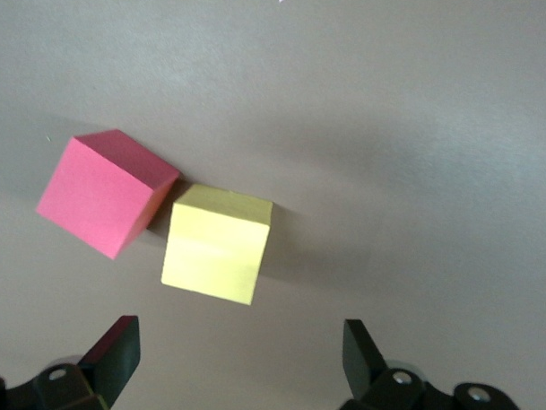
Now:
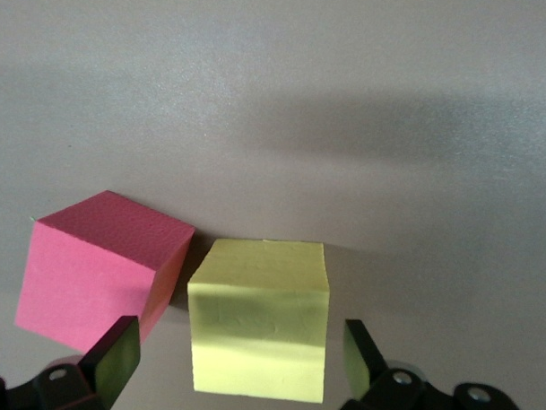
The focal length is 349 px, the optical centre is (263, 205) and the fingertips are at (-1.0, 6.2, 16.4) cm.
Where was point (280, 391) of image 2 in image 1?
[222, 291]
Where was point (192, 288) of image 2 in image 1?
[176, 206]
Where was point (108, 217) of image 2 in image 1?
[119, 148]
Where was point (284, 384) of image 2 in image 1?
[226, 286]
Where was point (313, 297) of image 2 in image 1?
[258, 227]
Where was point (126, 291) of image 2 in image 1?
[128, 200]
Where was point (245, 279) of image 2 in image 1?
[214, 209]
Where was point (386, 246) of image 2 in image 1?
[316, 213]
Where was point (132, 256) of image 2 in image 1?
[137, 176]
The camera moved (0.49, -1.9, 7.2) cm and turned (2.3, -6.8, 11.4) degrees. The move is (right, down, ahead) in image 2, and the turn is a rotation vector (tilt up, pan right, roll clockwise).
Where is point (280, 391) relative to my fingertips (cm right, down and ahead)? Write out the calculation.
Same point in image 1: (222, 291)
Lens distortion: small
With the camera's turn undone = (222, 291) rotated by (-2.3, 6.8, -11.4) degrees = (282, 308)
Parallax in y = 308 - 391 = -83 px
Pixels from centre = 308 - 205 = 103 px
Depth = (focal length * move down - pixels from centre * move ahead) / parallax = (349 * (-1.9) - 103 * 7.2) / (-83) = (-663.1 - 741.6) / (-83) = -1404.7 / (-83) = 16.9 cm
Right of the camera = (x - centre x) * depth / focal length = (280 - 263) * 16.9 / 349 = 0.8 cm
Down from the camera = (y - centre y) * depth / focal length = (391 - 205) * 16.9 / 349 = 9.0 cm
From the fingertips = (right, down, depth) - fingertips = (0.8, 9.0, 16.9) - (-1.0, 6.2, 16.4) = (1.8, 2.8, 0.5) cm
Between the fingers? no
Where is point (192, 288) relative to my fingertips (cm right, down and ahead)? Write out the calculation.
Same point in image 1: (176, 206)
Lens distortion: small
With the camera's turn undone = (176, 206) rotated by (-2.3, 6.8, -11.4) degrees = (222, 233)
Parallax in y = 233 - 288 = -55 px
Pixels from centre = 233 - 205 = 28 px
Depth = (focal length * move down - pixels from centre * move ahead) / parallax = (349 * (-1.9) - 28 * 7.2) / (-55) = (-663.1 - 201.6) / (-55) = -864.7 / (-55) = 15.7 cm
Right of the camera = (x - centre x) * depth / focal length = (192 - 263) * 15.7 / 349 = -3.2 cm
Down from the camera = (y - centre y) * depth / focal length = (288 - 205) * 15.7 / 349 = 3.7 cm
From the fingertips = (right, down, depth) - fingertips = (-3.2, 3.7, 15.7) - (-1.0, 6.2, 16.4) = (-2.2, -2.5, -0.7) cm
Between the fingers? no
